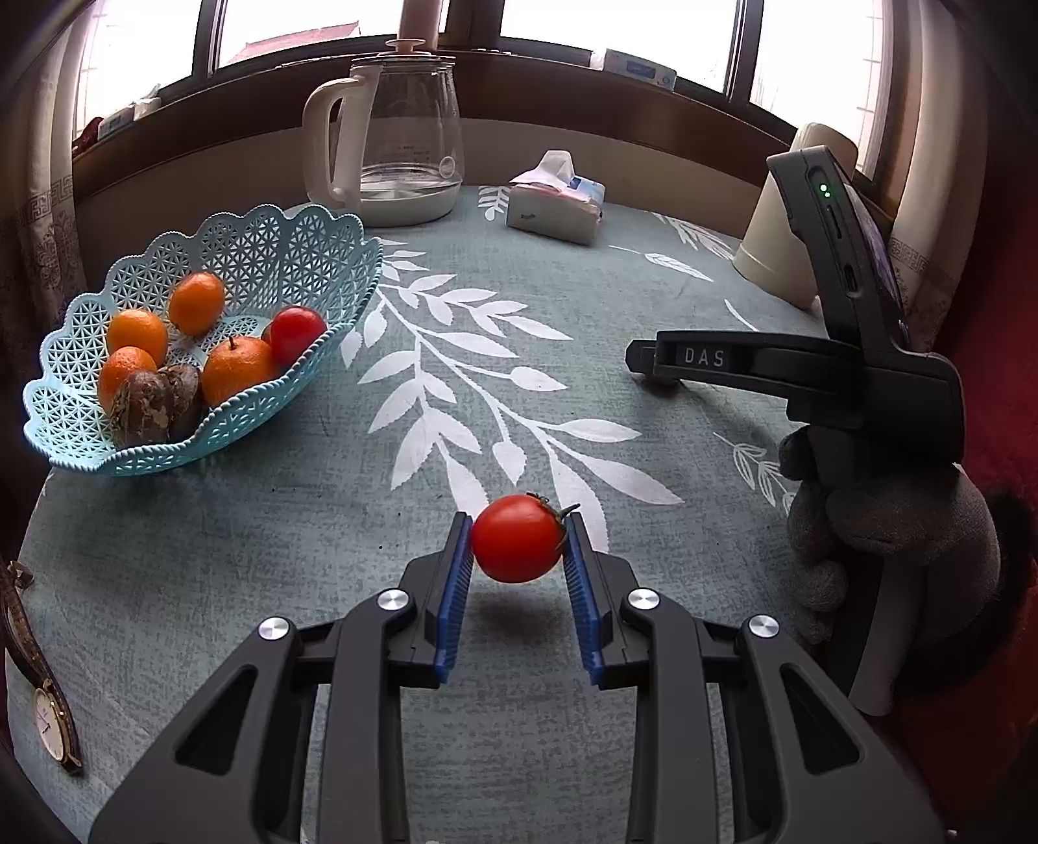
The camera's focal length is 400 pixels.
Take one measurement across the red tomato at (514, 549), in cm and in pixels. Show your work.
True size ≈ 2.7 cm
Edge pixels: (508, 582), (525, 494)
Apparent size = √((525 - 508)² + (582 - 494)²) = 90 px
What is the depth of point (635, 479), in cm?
17.6
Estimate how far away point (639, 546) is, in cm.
15.1
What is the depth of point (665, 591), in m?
0.138
